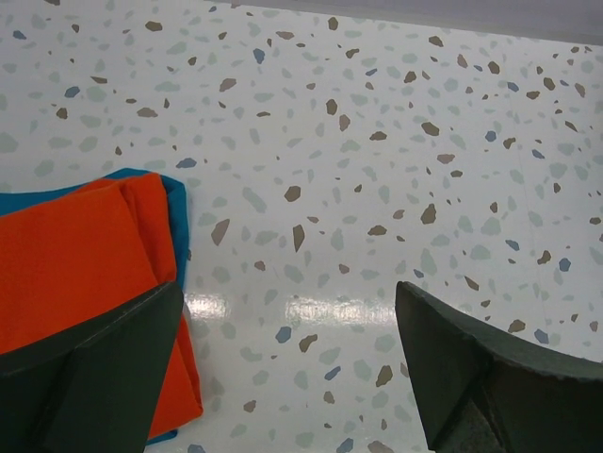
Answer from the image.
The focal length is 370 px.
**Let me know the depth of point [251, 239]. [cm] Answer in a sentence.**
The estimated depth of point [251, 239] from the camera is 34.7 centimeters.

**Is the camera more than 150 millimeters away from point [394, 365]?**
Yes

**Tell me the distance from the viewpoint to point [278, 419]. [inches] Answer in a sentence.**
In camera coordinates, point [278, 419] has a depth of 11.9 inches.

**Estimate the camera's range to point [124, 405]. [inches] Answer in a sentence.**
The distance between the lens and point [124, 405] is 4.0 inches.

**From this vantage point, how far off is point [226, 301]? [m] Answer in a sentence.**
The range from the camera to point [226, 301] is 0.327 meters.

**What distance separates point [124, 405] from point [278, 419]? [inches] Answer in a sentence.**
Taking depth into account, point [124, 405] and point [278, 419] are 9.0 inches apart.

